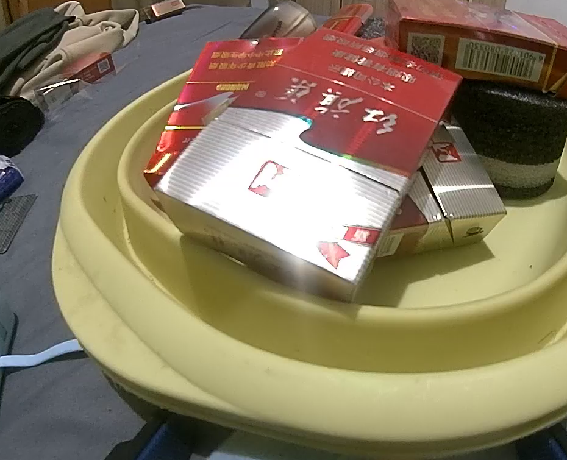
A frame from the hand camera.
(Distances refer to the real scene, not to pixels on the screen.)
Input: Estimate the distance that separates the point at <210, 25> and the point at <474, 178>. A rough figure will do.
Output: 42 centimeters
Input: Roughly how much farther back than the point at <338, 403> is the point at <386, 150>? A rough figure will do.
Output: 3 centimeters
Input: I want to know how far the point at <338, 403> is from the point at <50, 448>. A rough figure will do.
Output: 11 centimeters
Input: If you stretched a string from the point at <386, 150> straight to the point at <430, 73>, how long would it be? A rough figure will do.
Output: 4 centimeters
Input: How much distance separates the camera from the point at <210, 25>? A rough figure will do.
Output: 42 centimeters
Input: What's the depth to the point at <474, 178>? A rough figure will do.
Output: 11 centimeters
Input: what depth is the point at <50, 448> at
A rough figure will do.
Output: 9 centimeters
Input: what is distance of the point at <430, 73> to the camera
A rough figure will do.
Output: 10 centimeters
